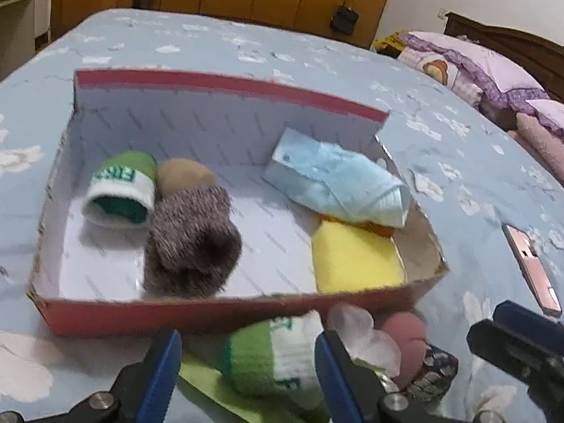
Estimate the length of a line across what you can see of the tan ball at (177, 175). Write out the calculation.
True size ≈ 3.8 cm
Edge pixels: (157, 181), (208, 168)
Size in pixels = √((208 - 157)² + (181 - 168)²) = 53 px
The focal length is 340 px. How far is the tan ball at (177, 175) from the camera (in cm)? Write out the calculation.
Depth = focal length · true size / size in pixels = 340 · 3.8 / 53 = 24.4 cm
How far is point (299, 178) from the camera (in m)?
0.271
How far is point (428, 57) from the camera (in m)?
1.214
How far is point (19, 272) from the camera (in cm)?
18.6
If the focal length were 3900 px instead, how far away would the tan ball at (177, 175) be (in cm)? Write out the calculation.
Depth = focal length · true size / size in pixels = 3900 · 3.8 / 53 = 279.6 cm
